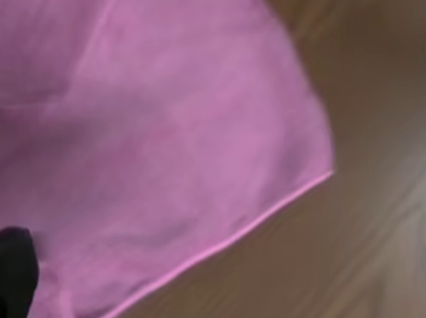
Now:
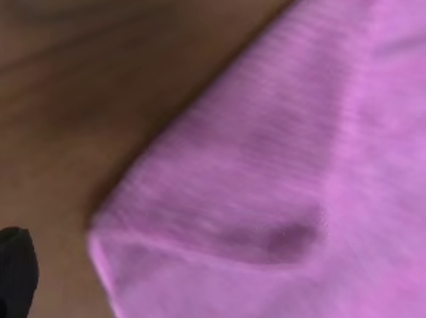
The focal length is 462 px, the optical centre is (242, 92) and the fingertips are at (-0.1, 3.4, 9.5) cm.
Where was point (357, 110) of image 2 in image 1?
[106, 25]
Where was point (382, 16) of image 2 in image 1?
out of view
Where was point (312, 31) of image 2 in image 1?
out of view
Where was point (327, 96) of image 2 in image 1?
[84, 11]
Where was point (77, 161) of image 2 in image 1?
out of view
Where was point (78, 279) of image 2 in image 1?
out of view
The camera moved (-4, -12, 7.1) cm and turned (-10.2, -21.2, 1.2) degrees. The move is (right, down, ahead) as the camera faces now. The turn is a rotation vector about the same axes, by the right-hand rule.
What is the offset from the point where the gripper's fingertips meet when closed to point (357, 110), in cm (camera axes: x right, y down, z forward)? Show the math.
Same point in image 1: (106, 25)
Lens distortion: small
Corrected for the turn = (106, 25) rotated by (10.2, 21.2, -1.2) degrees = (277, -57)
Parallax in y = -57 − 110 = -167 px
Pixels from centre = -57 − 92 = -149 px
Depth = (focal length × move down − pixels from centre × move ahead) ÷ parallax = (462 × (-12) − (-149) × 7.1) ÷ (-167) = (-5544 − (-1057.9)) ÷ (-167) = -4486.1 ÷ (-167) = 26.9 cm
Right of the camera = (x − centre x) × depth ÷ focal length = (357 − 242) × 26.9 ÷ 462 = 6.7 cm
Down from the camera = (y − centre y) × depth ÷ focal length = (110 − 92) × 26.9 ÷ 462 = 1.0 cm
Offset = (right, down, depth) − fingertips = (6.7, 1.0, 26.9) − (-0.1, 3.4, 9.5) = (6.8, -2.4, 17.4) cm
Would the fingertips close on that exact spot? no
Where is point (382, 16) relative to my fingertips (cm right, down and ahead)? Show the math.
Same point in image 1: out of view, so can't triangulate
Depth by eye ≈ 28.5 cm
Right of the camera = (x − centre x) × depth ÷ focal length = (382 − 242) × 28.5 ÷ 462 = 8.6 cm
Down from the camera = (y − centre y) × depth ÷ focal length = (16 − 92) × 28.5 ÷ 462 = -4.7 cm
Offset = (right, down, depth) − fingertips = (8.6, -4.7, 28.5) − (-0.1, 3.4, 9.5) = (8.7, -8.1, 19.0) cm
Would the fingertips close on that exact spot? no
